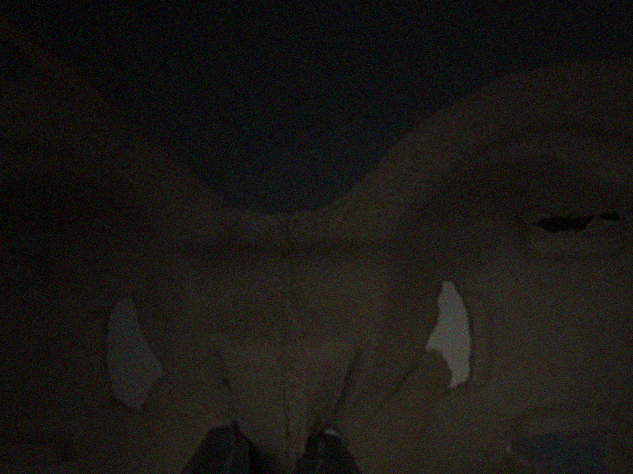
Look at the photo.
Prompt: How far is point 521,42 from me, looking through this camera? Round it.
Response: 60 cm

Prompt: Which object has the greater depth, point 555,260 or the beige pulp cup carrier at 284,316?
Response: point 555,260

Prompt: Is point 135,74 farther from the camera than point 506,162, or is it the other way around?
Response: point 135,74

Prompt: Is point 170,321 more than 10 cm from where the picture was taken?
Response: yes

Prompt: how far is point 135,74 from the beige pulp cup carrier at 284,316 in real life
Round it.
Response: 50 cm

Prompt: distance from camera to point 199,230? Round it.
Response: 13 cm

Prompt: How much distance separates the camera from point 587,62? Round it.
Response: 13 cm

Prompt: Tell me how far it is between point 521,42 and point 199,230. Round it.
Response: 51 cm

